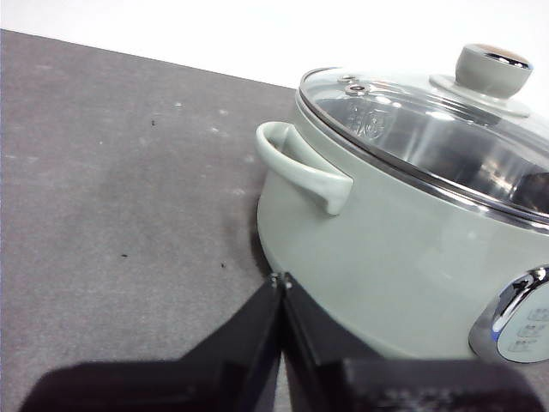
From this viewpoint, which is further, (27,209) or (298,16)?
(298,16)

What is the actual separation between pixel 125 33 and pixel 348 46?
0.41 metres

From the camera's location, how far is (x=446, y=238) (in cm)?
19.3

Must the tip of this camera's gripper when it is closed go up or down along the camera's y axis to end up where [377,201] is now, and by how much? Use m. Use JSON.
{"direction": "up", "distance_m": 0.030}

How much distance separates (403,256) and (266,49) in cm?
63.8

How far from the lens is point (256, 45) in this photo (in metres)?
0.74

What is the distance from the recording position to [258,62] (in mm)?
758

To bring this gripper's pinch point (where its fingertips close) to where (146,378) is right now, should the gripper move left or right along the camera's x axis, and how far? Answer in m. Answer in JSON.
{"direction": "left", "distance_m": 0.019}

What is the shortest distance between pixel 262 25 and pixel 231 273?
569mm

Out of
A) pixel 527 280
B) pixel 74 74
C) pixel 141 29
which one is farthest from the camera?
pixel 141 29

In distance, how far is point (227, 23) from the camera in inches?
27.82

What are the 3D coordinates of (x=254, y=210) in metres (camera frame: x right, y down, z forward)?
(-0.026, 0.004, 0.381)

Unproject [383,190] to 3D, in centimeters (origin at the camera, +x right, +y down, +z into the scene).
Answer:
(5.3, -0.8, 20.1)

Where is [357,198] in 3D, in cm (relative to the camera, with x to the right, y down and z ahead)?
(4.1, -0.4, 21.1)

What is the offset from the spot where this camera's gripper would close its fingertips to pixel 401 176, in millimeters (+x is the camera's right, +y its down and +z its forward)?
(60, -42, 62)

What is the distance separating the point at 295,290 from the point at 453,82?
0.22m

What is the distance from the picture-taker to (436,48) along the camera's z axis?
2.647 feet

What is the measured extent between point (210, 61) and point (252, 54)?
0.266 ft

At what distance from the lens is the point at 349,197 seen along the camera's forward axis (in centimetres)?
21.4

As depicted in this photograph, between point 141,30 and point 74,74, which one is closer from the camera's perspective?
point 74,74

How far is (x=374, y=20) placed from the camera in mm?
751

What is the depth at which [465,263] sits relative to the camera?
0.20 m

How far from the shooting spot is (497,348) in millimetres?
215

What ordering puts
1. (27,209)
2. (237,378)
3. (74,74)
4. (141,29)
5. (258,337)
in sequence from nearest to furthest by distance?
(237,378) < (258,337) < (27,209) < (74,74) < (141,29)

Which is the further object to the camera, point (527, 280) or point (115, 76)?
point (115, 76)

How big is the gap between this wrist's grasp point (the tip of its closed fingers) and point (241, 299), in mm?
159

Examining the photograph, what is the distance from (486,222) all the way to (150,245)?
0.23m
